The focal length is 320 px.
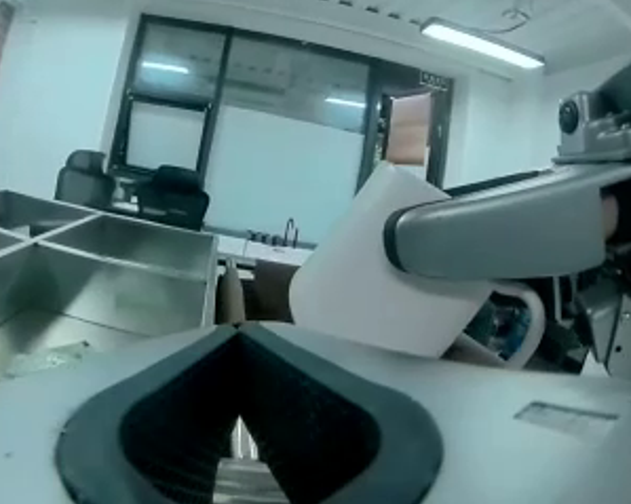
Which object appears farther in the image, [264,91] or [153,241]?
[264,91]

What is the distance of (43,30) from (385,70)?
143.69 inches

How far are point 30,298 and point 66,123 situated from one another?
287.7 centimetres

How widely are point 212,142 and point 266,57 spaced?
1050 millimetres

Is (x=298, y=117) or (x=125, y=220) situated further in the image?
(x=298, y=117)

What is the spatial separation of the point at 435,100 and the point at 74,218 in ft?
12.627

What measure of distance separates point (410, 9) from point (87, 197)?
10.217ft

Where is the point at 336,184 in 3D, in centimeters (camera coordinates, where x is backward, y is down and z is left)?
(-334.0, -68.7, -23.3)

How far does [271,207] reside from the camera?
10.541 feet

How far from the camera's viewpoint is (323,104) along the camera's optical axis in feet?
10.065

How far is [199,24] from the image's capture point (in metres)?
2.455

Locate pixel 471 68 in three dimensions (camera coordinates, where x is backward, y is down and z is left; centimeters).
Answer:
(-306.8, -182.4, -180.4)

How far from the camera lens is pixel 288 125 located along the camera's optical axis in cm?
302.6

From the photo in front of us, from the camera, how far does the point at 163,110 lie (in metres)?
2.632

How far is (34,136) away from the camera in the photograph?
2054mm

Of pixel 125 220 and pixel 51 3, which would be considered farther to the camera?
pixel 51 3

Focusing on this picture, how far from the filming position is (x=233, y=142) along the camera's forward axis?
2.915 metres

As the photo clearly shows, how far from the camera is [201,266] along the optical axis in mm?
535

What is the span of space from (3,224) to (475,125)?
385.6 cm

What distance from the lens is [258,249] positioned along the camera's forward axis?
2930 millimetres

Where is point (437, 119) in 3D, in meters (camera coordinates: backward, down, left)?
(-3.437, -1.403, -1.443)
